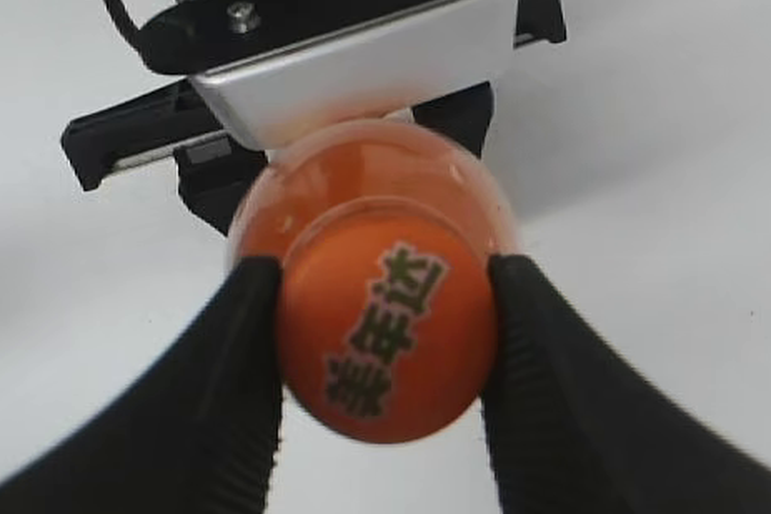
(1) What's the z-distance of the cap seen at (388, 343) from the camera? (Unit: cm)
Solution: 10.4 cm
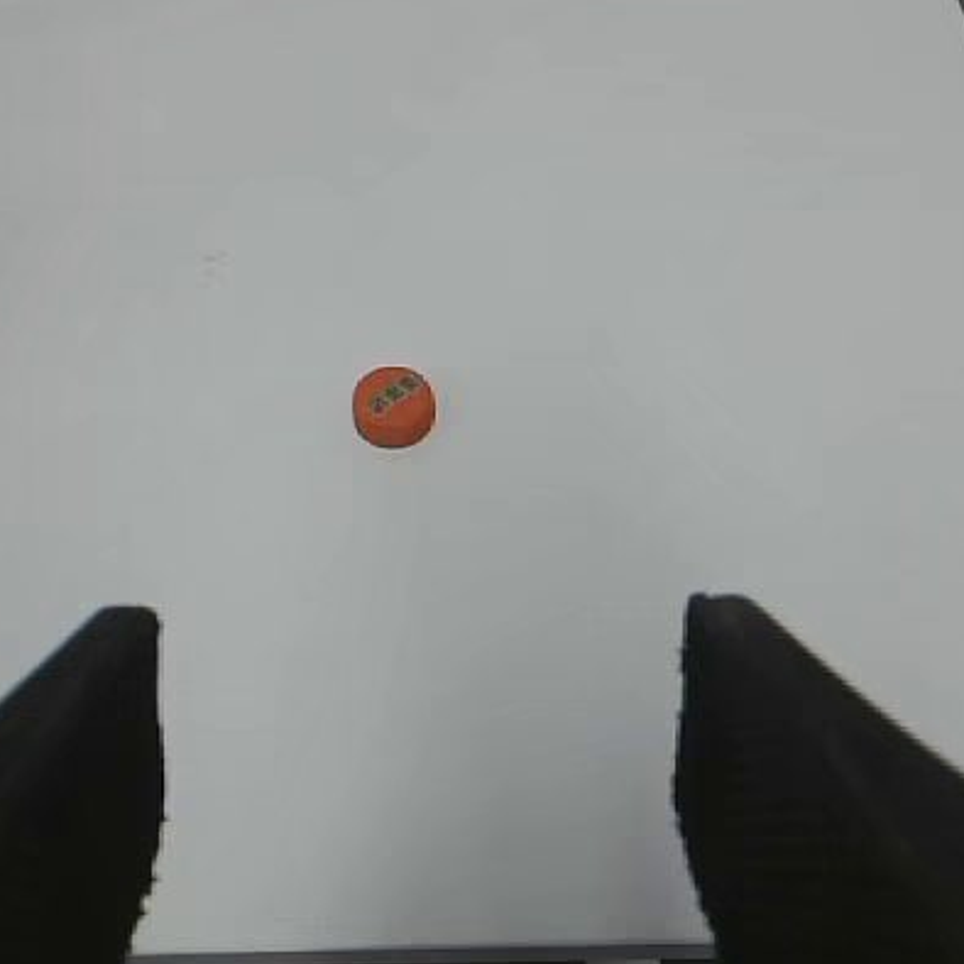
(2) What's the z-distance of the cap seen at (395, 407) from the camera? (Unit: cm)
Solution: 40.7 cm
